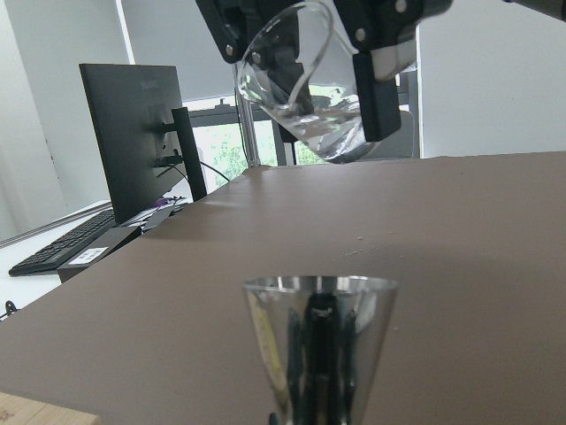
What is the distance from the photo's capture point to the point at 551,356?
37.6 centimetres

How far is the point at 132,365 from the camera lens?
1.480 ft

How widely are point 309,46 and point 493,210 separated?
0.649 m

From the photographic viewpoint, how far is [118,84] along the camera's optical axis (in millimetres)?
873

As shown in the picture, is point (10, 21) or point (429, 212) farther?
point (10, 21)

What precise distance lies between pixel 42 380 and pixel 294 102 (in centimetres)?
43.3

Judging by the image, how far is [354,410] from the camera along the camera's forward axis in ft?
0.411

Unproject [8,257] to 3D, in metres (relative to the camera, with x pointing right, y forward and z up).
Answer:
(-0.775, 1.156, -0.119)

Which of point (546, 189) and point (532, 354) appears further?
point (546, 189)

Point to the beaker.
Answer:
[305, 85]

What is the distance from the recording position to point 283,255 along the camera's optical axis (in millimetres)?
673

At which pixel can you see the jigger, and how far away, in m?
(318, 345), 0.133 m

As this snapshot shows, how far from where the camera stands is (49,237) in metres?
1.277

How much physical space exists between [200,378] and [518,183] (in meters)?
0.751

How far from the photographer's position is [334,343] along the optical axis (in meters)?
0.133

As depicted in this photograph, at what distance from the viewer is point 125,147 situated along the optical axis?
0.883m

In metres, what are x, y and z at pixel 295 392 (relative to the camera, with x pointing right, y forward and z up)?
(0.004, 0.117, -0.050)

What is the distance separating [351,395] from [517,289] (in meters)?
0.444

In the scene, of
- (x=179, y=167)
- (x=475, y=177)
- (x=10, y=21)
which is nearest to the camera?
(x=475, y=177)
